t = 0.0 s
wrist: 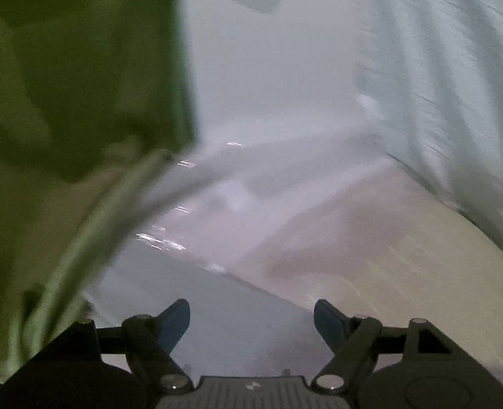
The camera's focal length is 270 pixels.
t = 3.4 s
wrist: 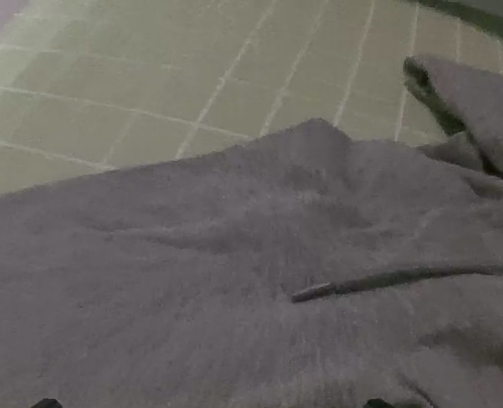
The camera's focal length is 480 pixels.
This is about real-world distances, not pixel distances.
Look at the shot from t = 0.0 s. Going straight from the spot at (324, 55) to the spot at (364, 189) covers 28.7 cm.
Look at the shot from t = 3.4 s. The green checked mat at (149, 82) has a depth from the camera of 29.5 cm.
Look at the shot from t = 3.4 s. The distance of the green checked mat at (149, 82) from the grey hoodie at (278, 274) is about 15.6 cm.
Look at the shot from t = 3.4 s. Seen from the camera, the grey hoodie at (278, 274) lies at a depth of 21.5 cm.
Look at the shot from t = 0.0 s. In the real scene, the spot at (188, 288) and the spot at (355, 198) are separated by 30.7 cm, point to point.
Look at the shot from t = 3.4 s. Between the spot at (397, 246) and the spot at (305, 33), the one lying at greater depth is the spot at (305, 33).
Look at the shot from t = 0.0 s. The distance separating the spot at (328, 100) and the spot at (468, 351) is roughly 52.0 cm.
